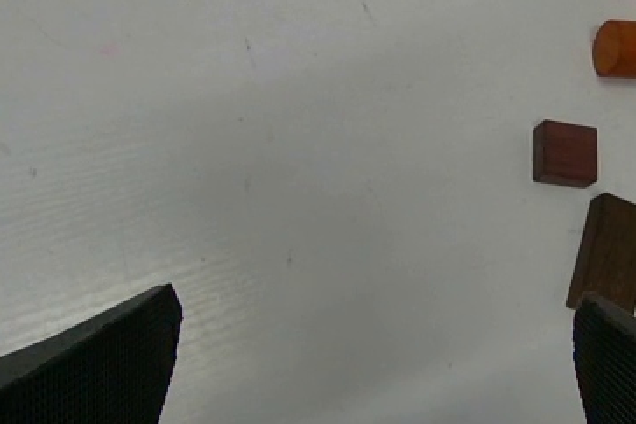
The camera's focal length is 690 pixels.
Question: Distance the end effector must still advance to draw level with the dark block near [566, 160]?
Answer: 0.159m

Question: If you want to line up with the orange cylinder, is it a left or a right move?
Answer: right

Question: how far forward must the claw go to be level with the orange cylinder
Answer: 0.210m

Question: Tell me whether the dark block near [566, 160] is left or right of the end effector.
Answer: right

